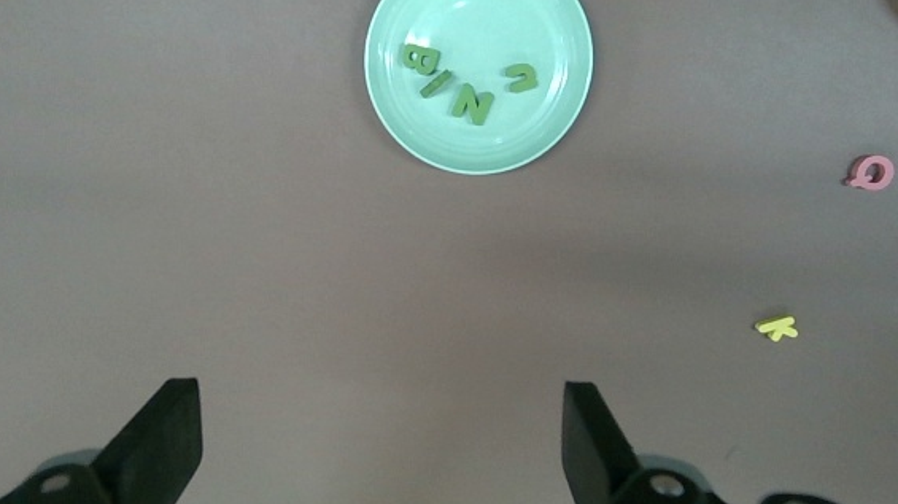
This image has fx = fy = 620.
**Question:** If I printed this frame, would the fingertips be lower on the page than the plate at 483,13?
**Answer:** yes

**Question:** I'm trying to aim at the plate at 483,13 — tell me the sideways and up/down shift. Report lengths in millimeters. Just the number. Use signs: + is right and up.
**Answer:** (67, 179)

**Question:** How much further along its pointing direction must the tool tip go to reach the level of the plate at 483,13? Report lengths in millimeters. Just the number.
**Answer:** 404

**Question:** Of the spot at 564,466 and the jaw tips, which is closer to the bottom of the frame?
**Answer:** the spot at 564,466

